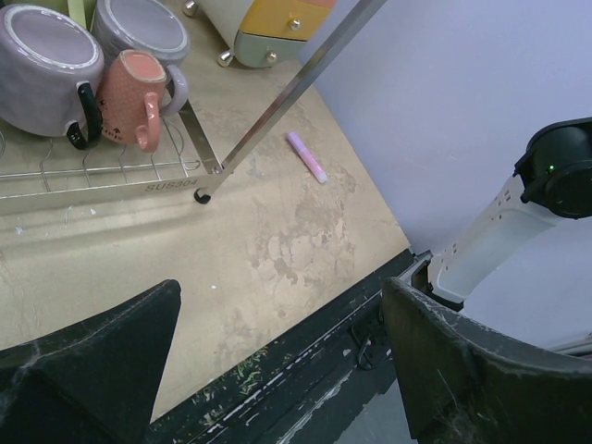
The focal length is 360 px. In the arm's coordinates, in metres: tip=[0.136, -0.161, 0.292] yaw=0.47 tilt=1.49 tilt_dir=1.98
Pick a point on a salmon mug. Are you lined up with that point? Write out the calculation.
Salmon mug: pixel (130, 92)
Where the gripper would land if it went straight down: (98, 397)
Offset right in the picture ≈ -0.079 m (measured in the arm's xy plane; from this camera angle, the point appears right of the landing spot)
Offset up in the picture ≈ 0.259 m
Picture right, in the arm's axes = (cos(yaw), sin(yaw)) = (cos(0.47), sin(0.47)) = (0.892, 0.453)
Picture up, in the arm's axes = (-sin(yaw), cos(yaw)) = (-0.453, 0.892)
Move = offset right · picture right + offset up · picture up = -0.079 · (0.892, 0.453) + 0.259 · (-0.453, 0.892) = (-0.188, 0.195) m
Target = tip + move = (0.136, -0.161) + (-0.188, 0.195) = (-0.052, 0.034) m
Distance to move = √((-0.188)² + 0.195²) = 0.271 m
Lined up (within 0.02 m)? 0.271 ≥ 0.02, so no
